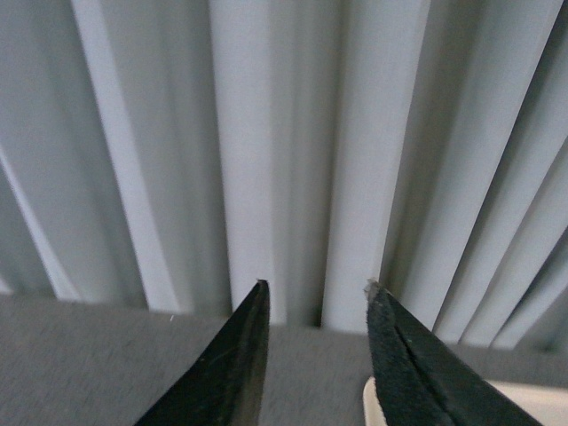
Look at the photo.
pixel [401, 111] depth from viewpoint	320 millimeters
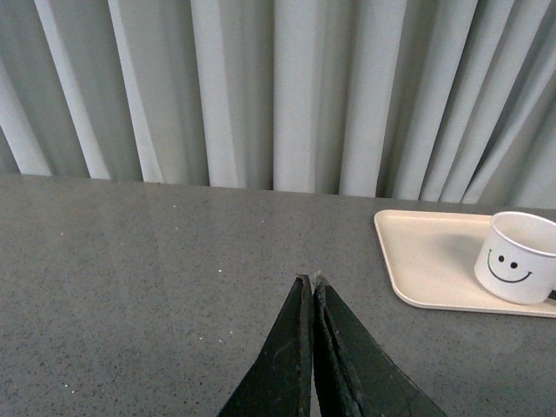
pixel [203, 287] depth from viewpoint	441 millimeters
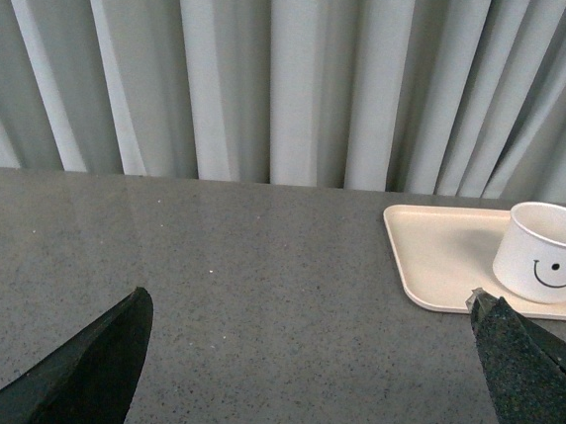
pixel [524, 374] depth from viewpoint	81 millimeters
